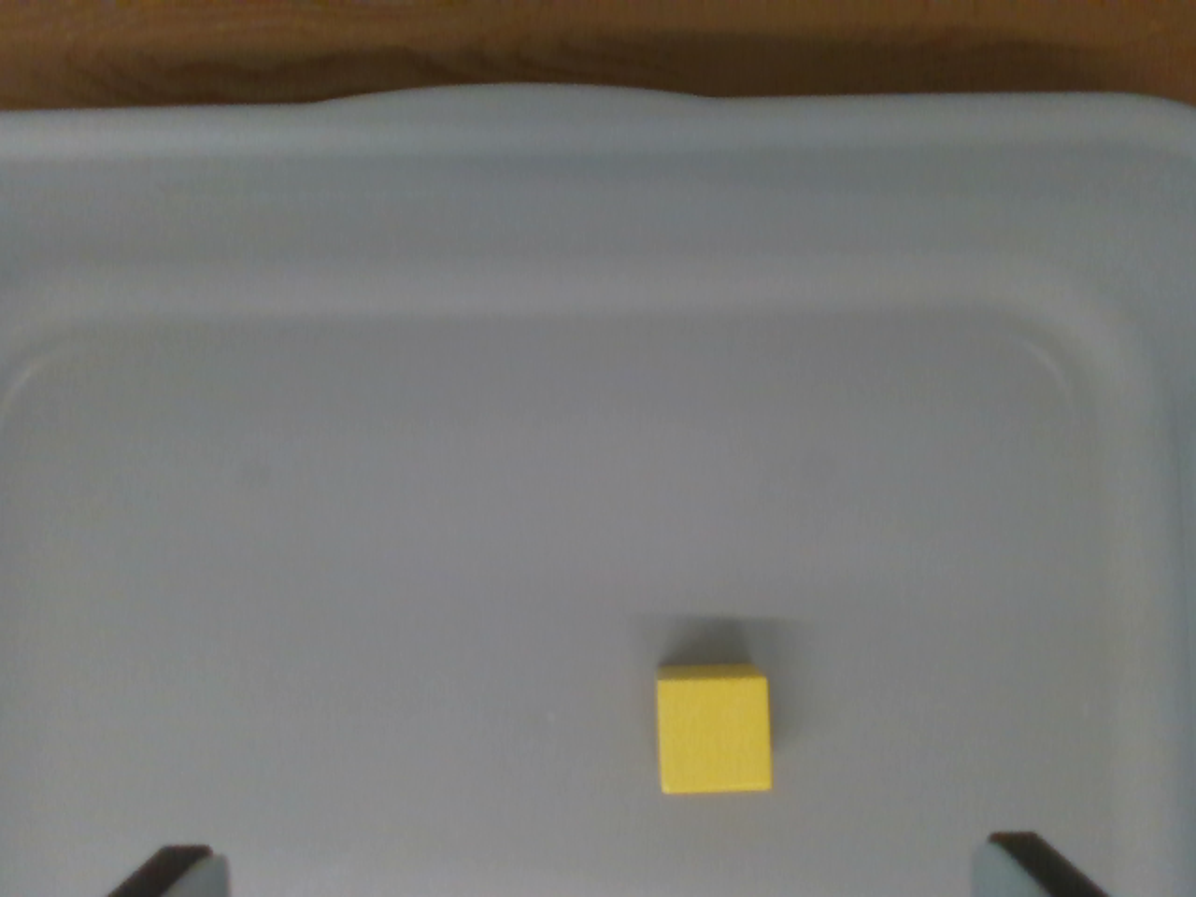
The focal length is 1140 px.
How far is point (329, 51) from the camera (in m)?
0.509
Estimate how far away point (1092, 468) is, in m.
0.498
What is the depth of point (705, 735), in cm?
44.1
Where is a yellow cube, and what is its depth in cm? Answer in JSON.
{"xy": [712, 709], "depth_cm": 44.3}
